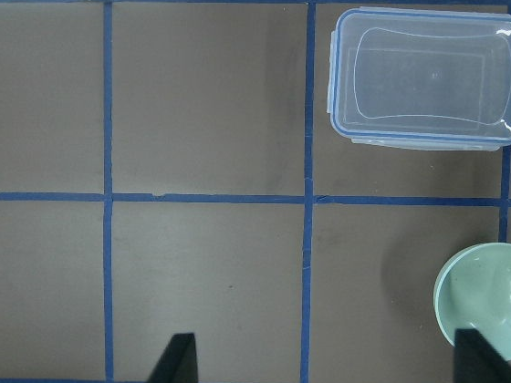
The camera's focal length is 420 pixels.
Say whether the arm needs to shift left or right to align with the green bowl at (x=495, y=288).
Answer:
right
how far ahead of the gripper tips is the green bowl along its axis
Roughly is fine.
Answer:
35 centimeters
